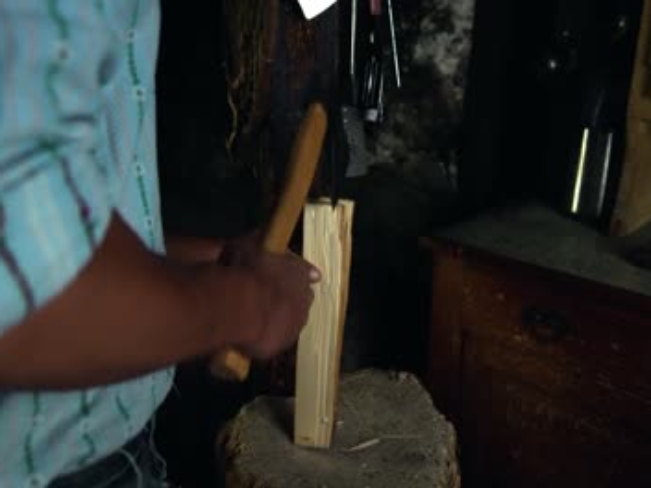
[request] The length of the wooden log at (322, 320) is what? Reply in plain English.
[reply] Measured end to end, the wooden log at (322, 320) is approximately 24.5cm.
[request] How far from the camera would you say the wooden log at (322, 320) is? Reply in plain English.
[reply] Along the camera's viewing axis, the wooden log at (322, 320) is 117.5cm out.
